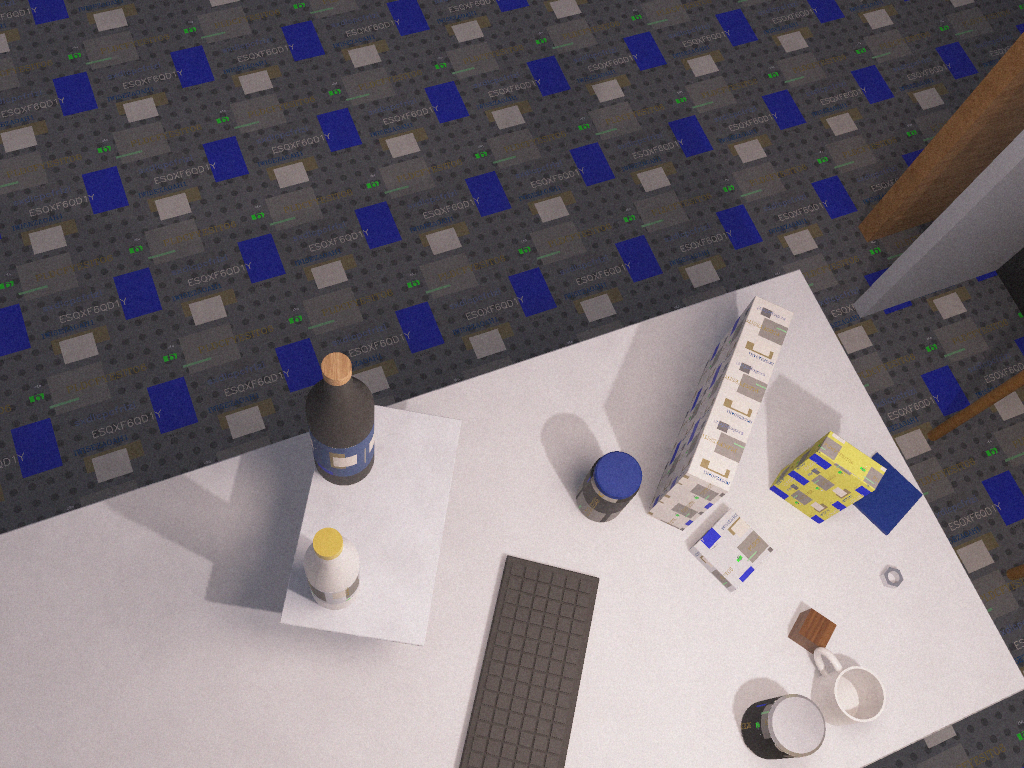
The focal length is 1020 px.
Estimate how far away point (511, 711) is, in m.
1.306
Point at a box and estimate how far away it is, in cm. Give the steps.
Position in the image: (730, 550)
Opposite edges: (709, 529), (752, 571)
Span in pixels = sqrt((752 - 709)^2 + (571 - 529)^2) = 60 px
Real span ≈ 8.1 cm
Depth = focal length * real span / span in pixels = 1020 * 8.1 / 60 = 137.7 cm
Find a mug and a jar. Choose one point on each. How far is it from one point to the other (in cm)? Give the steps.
Mug: pixel (851, 692), depth ≈ 138.0 cm
Jar: pixel (609, 486), depth ≈ 131.4 cm
Difference in the image plane ≈ 44.0 cm
Depth difference = 138.0 - 131.4 = 6.6 cm
Distance = sqrt(difference in the image plane^2 + depth difference^2) = sqrt(44.0^2 + 6.6^2) = 44.5 cm
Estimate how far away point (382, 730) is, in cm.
129.2
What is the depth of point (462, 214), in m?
2.663
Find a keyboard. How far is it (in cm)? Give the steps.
Position in the image: (531, 668)
Opposite edges: (483, 661), (579, 683)
Span in pixels = sqrt((579 - 483)^2 + (683 - 661)^2) = 98 px
Real span ≈ 12.8 cm
Depth = focal length * real span / span in pixels = 1020 * 12.8 / 98 = 133.2 cm
